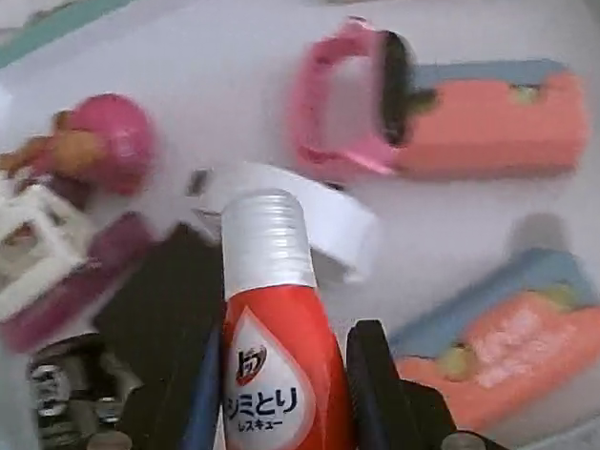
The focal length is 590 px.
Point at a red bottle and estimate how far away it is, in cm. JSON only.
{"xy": [291, 440], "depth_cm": 10.1}
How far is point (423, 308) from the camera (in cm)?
19.3
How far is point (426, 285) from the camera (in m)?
0.195
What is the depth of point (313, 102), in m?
0.229
